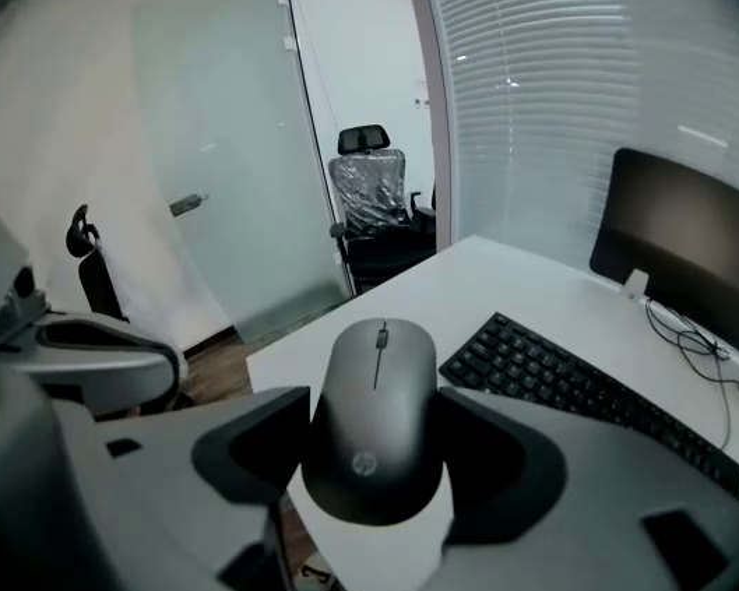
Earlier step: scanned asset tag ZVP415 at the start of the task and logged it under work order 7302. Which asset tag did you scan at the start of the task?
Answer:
The asset tag I scanned was ZVP415.
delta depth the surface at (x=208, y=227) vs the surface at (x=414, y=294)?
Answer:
That's about 61.8cm.
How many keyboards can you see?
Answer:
One
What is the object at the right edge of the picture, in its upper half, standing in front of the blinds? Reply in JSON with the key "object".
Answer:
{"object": "computer monitor"}
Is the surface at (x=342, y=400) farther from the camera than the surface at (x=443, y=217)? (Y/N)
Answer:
N
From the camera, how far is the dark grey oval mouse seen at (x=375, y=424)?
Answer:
7.9cm.
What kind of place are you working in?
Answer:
An office
